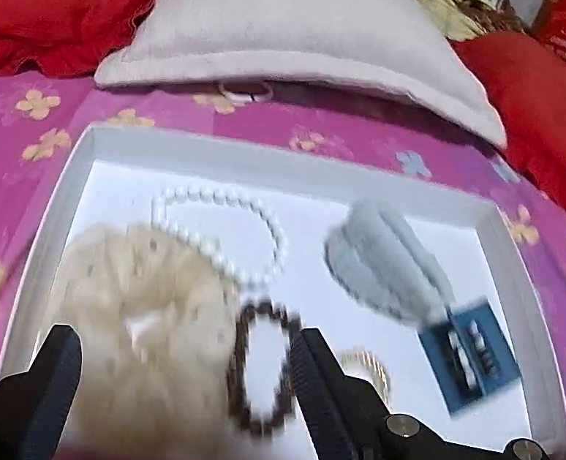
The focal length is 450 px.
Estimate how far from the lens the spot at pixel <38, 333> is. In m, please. Approx. 0.209 m.
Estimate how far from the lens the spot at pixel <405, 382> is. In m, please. Approx. 0.262 m.
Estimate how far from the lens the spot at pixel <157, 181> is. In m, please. Approx. 0.306 m.
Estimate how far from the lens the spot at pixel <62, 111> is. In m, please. Approx. 0.328 m.
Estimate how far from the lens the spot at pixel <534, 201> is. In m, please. Approx. 0.451 m.
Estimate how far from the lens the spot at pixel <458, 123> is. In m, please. Approx. 0.437 m.
